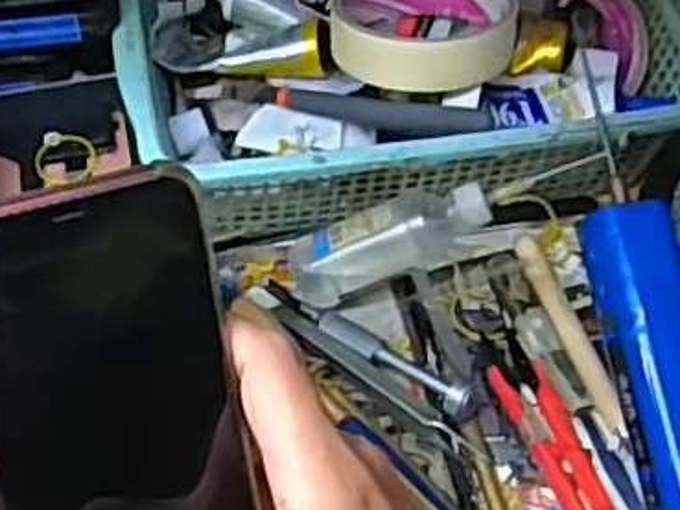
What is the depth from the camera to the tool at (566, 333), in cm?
46.6
